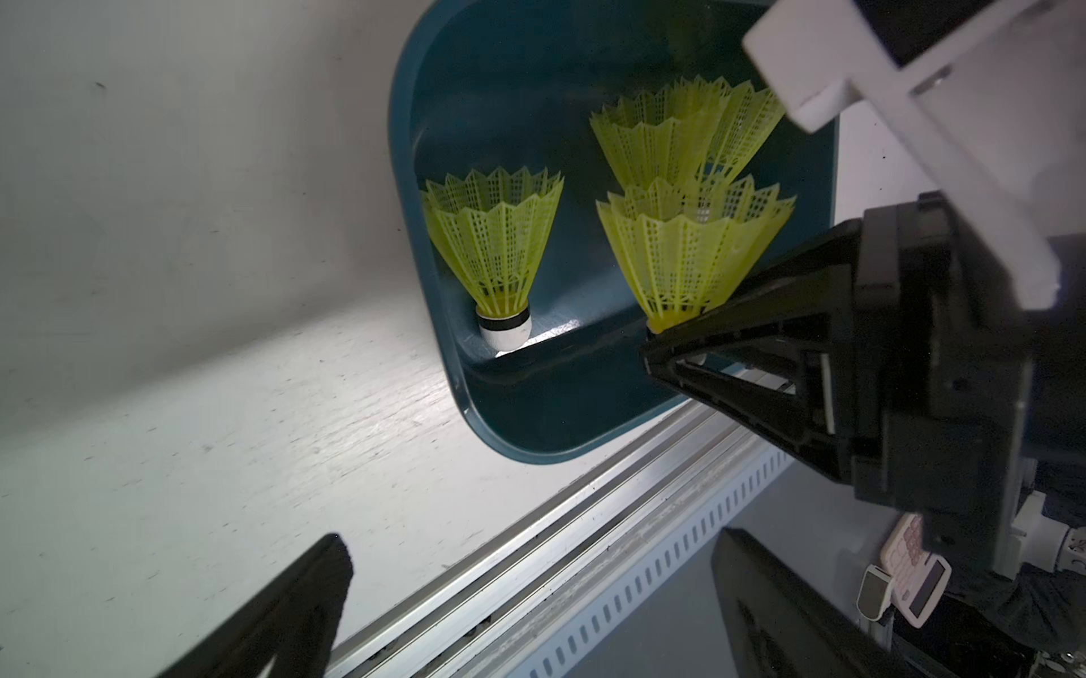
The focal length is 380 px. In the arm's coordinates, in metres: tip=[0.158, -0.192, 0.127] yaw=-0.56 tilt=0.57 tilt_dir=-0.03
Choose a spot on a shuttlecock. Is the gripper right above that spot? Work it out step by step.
Shuttlecock: at (688, 252)
Spot straight below the gripper: (427, 399)
Gap right in the image ≈ 0.078 m
Gap up in the image ≈ 0.068 m
Image right, in the arm's axes = (cos(yaw), sin(yaw)) = (cos(-0.56), sin(-0.56)) = (0.847, -0.531)
Image up, in the arm's axes = (-sin(yaw), cos(yaw)) = (0.531, 0.847)
Move = gap right * image right + gap up * image up = 0.078 * (0.847, -0.531) + 0.068 * (0.531, 0.847) = (0.102, 0.016) m
Goal = tip + move = (0.158, -0.192) + (0.102, 0.016) = (0.260, -0.176) m
Length of the move = sqrt(0.102^2 + 0.016^2) = 0.103 m
Lined up (within 0.02 m)? 0.103 >= 0.02, so no
